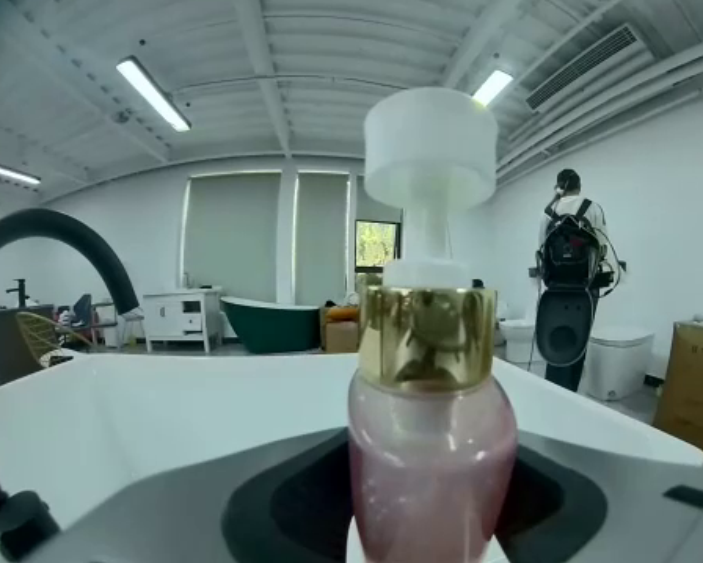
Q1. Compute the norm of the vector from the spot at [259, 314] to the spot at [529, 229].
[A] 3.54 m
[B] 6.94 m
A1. A

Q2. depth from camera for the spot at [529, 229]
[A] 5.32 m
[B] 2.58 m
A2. B

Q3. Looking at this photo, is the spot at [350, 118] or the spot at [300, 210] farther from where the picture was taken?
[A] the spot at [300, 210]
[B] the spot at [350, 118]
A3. A

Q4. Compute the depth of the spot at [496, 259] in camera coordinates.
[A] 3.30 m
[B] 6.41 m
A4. A

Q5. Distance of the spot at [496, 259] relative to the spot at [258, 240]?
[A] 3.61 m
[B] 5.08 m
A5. A

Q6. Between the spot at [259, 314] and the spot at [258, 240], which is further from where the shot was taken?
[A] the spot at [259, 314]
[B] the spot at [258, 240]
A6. B

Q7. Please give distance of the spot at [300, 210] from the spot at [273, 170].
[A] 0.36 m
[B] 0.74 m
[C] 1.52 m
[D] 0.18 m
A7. B

